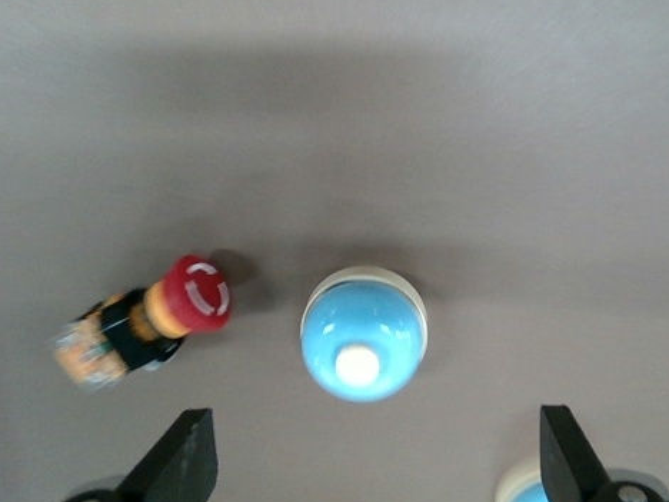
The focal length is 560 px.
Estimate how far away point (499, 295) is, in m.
0.287
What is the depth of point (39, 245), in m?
0.282
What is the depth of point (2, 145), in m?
0.269
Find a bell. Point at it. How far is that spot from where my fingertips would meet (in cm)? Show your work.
Where the fingertips would meet: at (377, 416), depth: about 16.4 cm
Bell: at (360, 335), depth: about 25.4 cm
Forward = object depth - fingertip depth = 25.4 - 16.4 = 9.0 cm
Right of the fingertips: about -1.3 cm
Down from the fingertips: about -0.5 cm
Straight-line distance = sqrt(forward^2 + right^2 + down^2) = sqrt(9.0^2 + (-1.3)^2 + (-0.5)^2) = 9.1 cm
